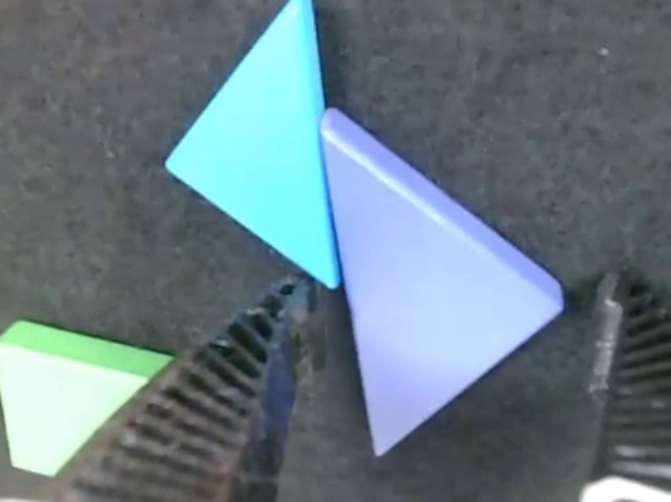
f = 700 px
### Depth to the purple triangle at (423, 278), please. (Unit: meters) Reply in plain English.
Estimated at 0.117 m.

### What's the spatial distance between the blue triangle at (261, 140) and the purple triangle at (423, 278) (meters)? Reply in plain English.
About 0.035 m, straight-line.

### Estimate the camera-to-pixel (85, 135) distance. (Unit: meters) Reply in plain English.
It's 0.118 m away.

